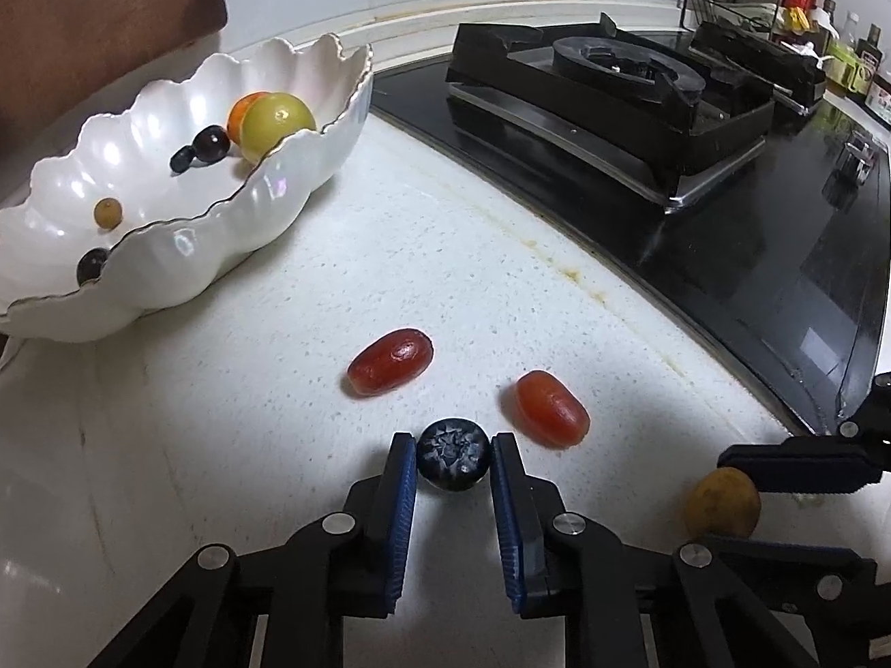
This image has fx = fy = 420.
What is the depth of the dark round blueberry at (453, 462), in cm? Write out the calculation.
Real size ≈ 2.1 cm
Edges: (453, 418), (453, 490)
Size in the image = 490 - 418 = 72 px
Distance = focal length × real size / size in the image = 420 × 2.1 / 72 = 12.2 cm
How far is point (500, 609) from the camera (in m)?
0.107
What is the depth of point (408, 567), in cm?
11.6
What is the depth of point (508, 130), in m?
0.254
